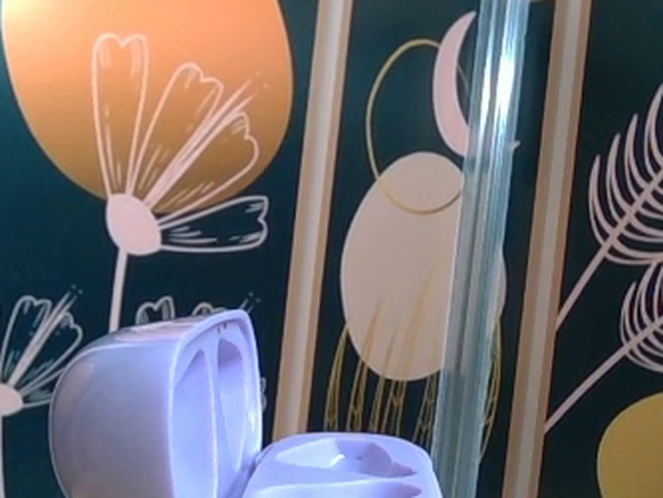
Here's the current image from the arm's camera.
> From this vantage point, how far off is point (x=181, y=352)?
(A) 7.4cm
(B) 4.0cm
A
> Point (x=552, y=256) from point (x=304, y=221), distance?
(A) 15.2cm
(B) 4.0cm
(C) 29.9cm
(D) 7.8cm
C
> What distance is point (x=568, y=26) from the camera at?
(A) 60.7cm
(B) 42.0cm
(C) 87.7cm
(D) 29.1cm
C
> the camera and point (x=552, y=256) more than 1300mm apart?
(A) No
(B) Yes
A
